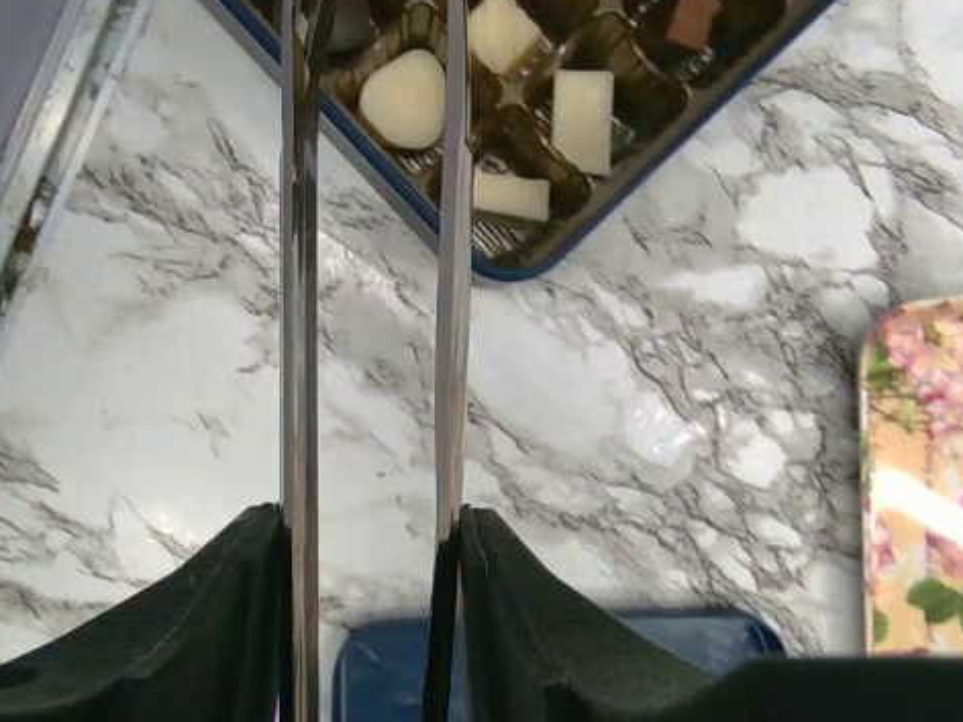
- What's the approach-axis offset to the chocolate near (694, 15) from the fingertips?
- 19.6 centimetres
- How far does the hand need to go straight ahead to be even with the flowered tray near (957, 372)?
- 14.0 centimetres
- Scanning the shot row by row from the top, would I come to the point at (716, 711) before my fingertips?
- no
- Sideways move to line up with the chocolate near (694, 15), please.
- 10.3 centimetres right
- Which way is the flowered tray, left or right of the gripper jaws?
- right
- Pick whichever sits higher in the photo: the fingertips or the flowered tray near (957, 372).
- the flowered tray near (957, 372)
